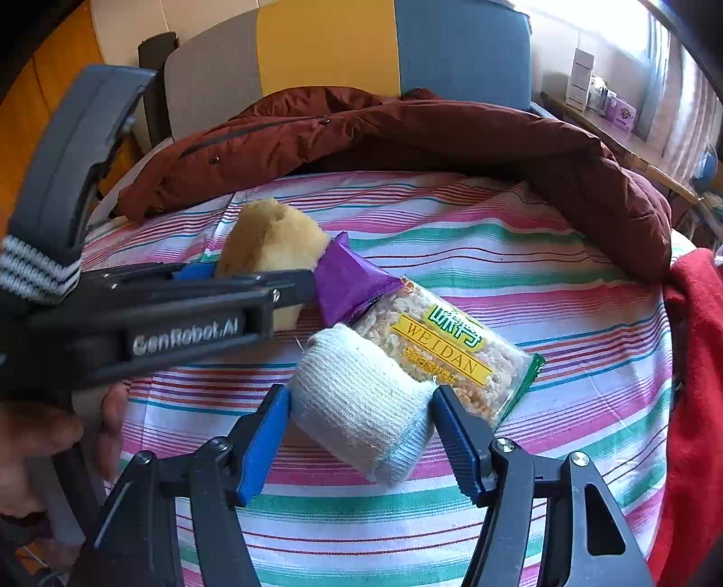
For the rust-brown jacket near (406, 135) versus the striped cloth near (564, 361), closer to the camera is the striped cloth.
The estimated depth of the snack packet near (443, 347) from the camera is 14.2 cm.
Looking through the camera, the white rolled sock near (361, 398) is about 10.8 cm away.
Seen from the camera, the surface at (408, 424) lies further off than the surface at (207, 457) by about 3.6 cm.
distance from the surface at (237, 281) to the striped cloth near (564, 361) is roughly 19.6 cm
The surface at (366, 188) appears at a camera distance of 24.8 cm.
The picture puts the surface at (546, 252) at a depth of 19.4 cm.
